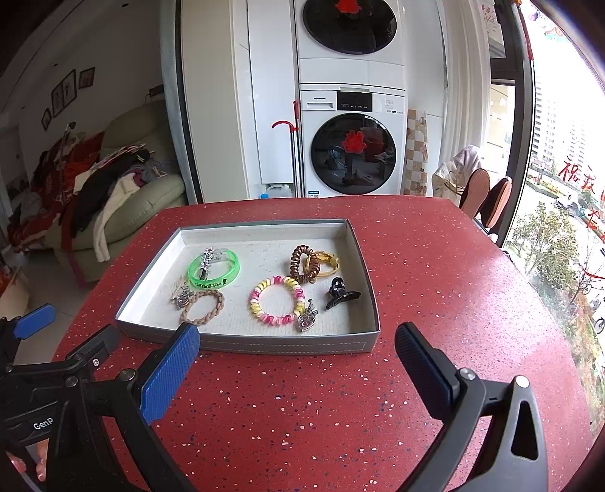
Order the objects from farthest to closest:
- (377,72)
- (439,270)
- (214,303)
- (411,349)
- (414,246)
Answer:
1. (377,72)
2. (414,246)
3. (439,270)
4. (214,303)
5. (411,349)

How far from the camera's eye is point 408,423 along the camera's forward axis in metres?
0.14

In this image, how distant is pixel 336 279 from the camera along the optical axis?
25.8cm

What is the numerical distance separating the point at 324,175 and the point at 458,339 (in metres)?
1.23

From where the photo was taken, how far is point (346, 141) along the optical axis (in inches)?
45.23

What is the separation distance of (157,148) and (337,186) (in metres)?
1.16

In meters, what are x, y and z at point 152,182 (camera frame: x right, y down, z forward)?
(-0.704, -0.372, 0.944)

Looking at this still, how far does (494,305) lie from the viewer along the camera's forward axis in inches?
8.93

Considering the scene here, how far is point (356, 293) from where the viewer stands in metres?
0.26

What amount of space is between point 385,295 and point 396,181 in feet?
3.98

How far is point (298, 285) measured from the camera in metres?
0.27

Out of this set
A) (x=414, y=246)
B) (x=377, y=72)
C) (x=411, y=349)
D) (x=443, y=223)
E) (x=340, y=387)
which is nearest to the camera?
(x=411, y=349)

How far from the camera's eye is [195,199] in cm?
114.8

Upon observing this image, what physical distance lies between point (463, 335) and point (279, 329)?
0.21 m

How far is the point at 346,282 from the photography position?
11.34 inches

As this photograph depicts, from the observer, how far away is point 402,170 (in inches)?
47.80

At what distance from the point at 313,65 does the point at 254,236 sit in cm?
111.9

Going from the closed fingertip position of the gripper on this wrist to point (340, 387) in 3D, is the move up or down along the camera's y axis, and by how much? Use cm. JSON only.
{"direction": "down", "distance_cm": 7.9}

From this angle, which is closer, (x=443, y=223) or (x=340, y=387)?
(x=340, y=387)

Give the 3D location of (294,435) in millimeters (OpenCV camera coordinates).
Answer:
(-1, 144, 150)

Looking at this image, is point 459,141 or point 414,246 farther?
point 459,141

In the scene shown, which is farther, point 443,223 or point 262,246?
point 443,223

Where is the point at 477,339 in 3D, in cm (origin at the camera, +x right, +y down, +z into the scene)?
(20.9, 9.4, 19.6)

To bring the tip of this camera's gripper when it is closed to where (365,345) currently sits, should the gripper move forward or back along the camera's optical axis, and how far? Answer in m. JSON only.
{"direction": "forward", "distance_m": 0.070}

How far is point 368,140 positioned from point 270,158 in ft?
1.89

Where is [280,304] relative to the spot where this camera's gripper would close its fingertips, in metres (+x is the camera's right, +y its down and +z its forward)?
(-0.019, 0.016, 0.135)

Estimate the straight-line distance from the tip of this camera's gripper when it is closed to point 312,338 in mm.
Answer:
70
